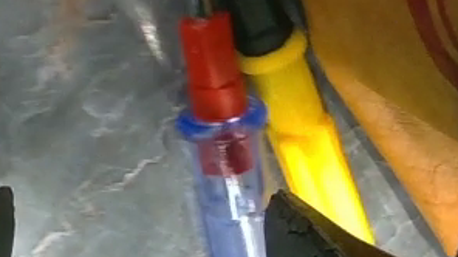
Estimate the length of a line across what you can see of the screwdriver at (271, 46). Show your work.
Physical size ≈ 1.7 cm
Endpoints: (239, 58), (303, 36)
Size in pixels = √((303 − 239)² + (58 − 36)²) = 68 px
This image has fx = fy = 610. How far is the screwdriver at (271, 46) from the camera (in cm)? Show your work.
Distance from the camera = focal length × physical size ÷ size in pixels = 610 × 1.7 ÷ 68 = 15.2 cm
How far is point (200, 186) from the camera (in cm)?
16.6
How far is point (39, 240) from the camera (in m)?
0.171
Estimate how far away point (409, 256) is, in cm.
21.2
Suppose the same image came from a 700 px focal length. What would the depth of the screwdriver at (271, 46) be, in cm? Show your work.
Distance from the camera = focal length × physical size ÷ size in pixels = 700 × 1.7 ÷ 68 = 17.5 cm
